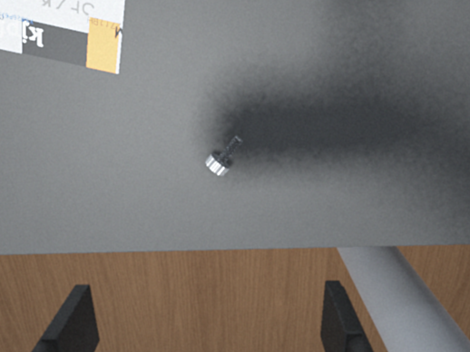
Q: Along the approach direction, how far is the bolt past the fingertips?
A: 17.0 centimetres
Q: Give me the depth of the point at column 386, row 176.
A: 31.6 centimetres
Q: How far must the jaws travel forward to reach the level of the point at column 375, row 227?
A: 18.7 centimetres
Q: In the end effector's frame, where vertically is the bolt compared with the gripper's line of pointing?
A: Up: 0.6 centimetres
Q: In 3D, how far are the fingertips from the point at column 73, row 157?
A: 21.9 centimetres
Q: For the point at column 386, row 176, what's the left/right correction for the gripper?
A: Right: 14.1 centimetres
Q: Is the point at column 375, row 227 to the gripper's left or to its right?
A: Right
